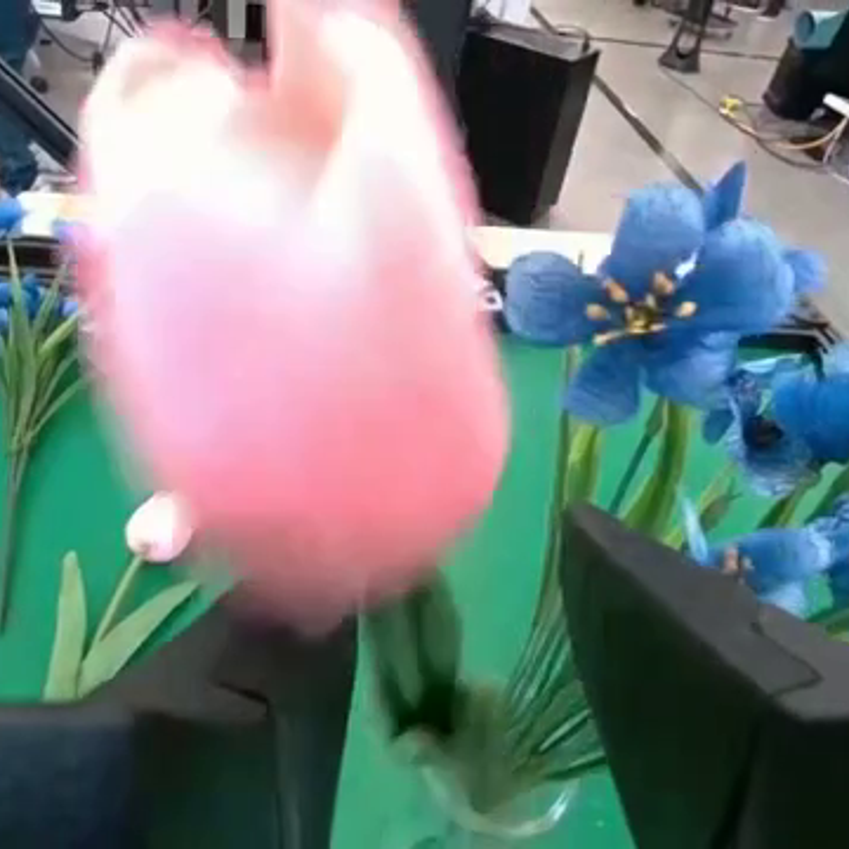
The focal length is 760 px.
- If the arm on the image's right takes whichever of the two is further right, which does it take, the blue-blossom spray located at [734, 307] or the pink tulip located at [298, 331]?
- the blue-blossom spray
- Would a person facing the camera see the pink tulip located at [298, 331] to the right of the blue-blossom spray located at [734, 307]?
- yes
